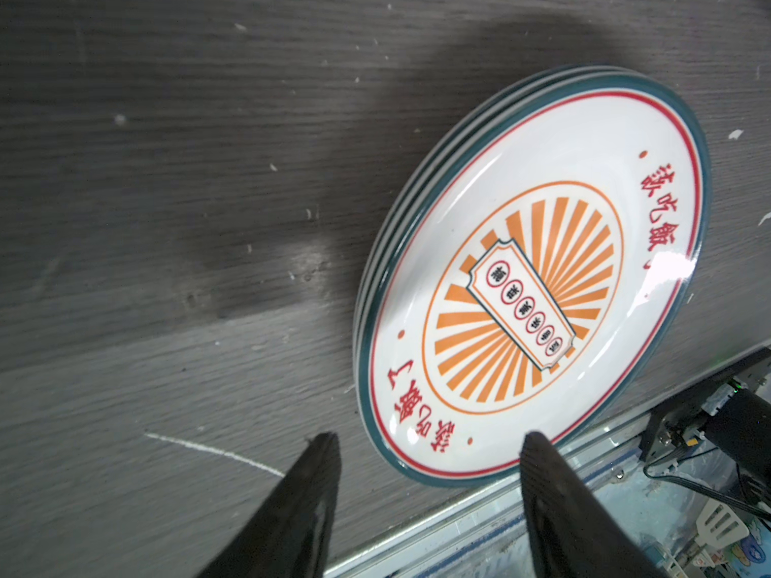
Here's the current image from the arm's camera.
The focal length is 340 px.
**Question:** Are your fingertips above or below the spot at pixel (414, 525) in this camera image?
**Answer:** above

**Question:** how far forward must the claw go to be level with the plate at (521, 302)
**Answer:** 6.5 cm

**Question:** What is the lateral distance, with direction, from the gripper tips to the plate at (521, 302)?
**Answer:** 4.3 cm to the right

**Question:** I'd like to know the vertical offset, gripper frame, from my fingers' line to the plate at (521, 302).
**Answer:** 0.5 cm up

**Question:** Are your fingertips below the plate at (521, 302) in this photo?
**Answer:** yes

